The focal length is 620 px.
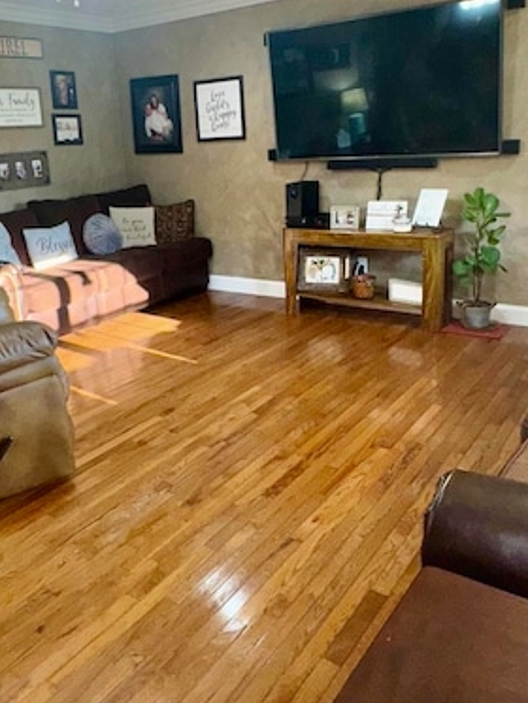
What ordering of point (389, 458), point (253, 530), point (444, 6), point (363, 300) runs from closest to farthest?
point (253, 530), point (389, 458), point (444, 6), point (363, 300)

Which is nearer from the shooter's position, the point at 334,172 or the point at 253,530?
the point at 253,530

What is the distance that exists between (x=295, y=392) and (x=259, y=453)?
0.67 meters

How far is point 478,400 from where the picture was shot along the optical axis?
3275 millimetres

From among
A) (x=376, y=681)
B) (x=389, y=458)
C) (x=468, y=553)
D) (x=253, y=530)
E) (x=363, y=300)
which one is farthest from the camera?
(x=363, y=300)

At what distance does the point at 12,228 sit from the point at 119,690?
3.75m

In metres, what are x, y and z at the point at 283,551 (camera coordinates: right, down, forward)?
(0.06, 0.66, 2.22)

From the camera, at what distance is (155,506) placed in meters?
2.46

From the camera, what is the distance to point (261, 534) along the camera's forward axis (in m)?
2.31

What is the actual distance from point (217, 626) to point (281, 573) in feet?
0.96

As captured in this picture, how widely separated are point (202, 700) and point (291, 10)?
4500 mm

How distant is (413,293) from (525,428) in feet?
7.66

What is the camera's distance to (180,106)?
209 inches

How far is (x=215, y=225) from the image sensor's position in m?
5.47

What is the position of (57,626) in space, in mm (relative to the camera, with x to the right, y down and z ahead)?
(-619, 798, 1911)

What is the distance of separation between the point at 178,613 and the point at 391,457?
1.19 m

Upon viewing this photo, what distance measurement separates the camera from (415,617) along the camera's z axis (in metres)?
1.13

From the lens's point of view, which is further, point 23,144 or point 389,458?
point 23,144

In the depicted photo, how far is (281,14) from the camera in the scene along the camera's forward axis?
455cm

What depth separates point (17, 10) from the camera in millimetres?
4591

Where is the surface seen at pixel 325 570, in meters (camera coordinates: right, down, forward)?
(0.19, 0.69, 2.13)

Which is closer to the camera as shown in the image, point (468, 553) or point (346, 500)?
point (468, 553)

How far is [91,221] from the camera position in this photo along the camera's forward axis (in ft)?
16.4
